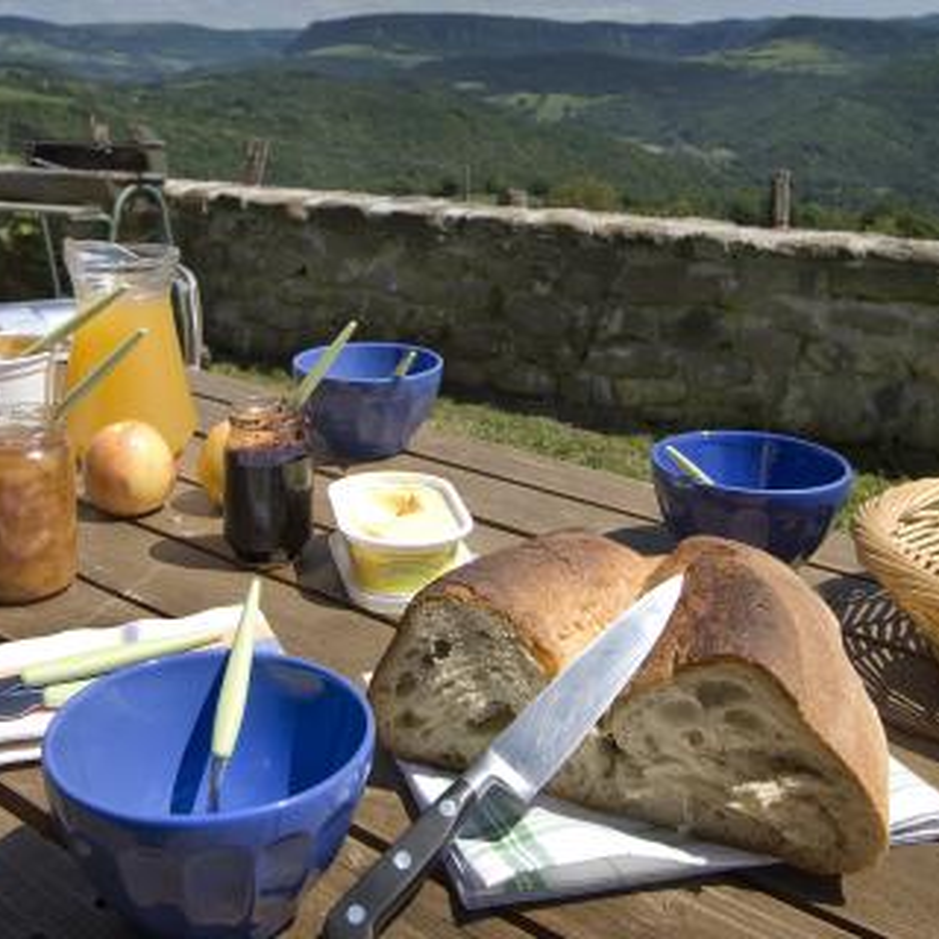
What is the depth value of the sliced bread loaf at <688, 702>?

66.7 cm.

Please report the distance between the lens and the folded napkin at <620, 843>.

66.4 cm.

